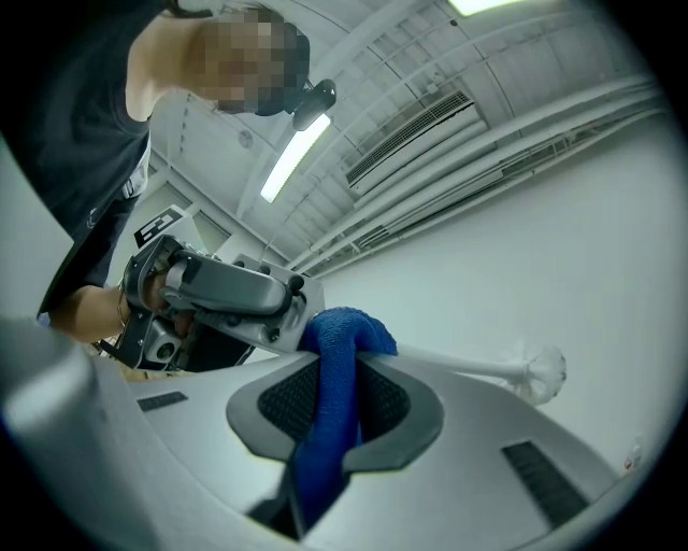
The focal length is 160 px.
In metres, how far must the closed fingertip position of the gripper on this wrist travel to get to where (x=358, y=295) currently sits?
1.602

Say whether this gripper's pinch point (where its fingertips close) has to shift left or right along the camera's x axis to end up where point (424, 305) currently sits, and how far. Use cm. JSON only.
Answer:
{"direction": "right", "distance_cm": 58.6}

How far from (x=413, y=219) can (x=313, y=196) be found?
4.030ft

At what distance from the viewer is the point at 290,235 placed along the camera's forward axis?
2575 mm

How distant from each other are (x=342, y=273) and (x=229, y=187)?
2.201 meters

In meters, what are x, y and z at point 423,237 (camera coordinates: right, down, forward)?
(0.797, -0.321, 1.477)

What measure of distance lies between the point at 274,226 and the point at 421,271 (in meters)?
2.287

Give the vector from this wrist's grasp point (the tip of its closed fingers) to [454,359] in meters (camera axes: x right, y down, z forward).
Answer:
(0.603, 0.424, 0.587)

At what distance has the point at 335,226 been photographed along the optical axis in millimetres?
1914

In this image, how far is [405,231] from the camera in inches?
67.37

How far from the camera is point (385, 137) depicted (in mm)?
1235

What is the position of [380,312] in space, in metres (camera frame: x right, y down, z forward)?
(0.322, 0.358, 1.319)

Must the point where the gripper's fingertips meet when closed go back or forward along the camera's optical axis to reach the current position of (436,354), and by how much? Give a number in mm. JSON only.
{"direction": "forward", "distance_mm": 673}

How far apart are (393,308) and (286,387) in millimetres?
1282

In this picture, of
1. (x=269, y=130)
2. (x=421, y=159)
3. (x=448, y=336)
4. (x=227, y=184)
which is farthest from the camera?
(x=227, y=184)

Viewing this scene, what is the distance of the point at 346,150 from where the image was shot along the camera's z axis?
1.416 m

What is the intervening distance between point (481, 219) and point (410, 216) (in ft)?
2.169

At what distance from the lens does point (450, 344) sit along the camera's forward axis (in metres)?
0.758

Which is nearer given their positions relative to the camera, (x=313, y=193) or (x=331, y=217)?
(x=313, y=193)

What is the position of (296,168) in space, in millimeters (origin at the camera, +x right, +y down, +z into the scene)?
(-445, -993, 1406)

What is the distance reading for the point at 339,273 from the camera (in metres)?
2.318

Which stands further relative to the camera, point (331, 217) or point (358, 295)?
point (331, 217)

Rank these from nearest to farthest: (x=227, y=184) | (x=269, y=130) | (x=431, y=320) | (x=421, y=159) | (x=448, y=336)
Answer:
(x=448, y=336), (x=431, y=320), (x=421, y=159), (x=269, y=130), (x=227, y=184)

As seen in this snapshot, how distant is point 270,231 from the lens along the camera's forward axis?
2.632 m

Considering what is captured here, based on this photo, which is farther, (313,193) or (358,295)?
(313,193)

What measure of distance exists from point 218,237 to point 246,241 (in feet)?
1.597

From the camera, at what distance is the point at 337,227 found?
1.801 m
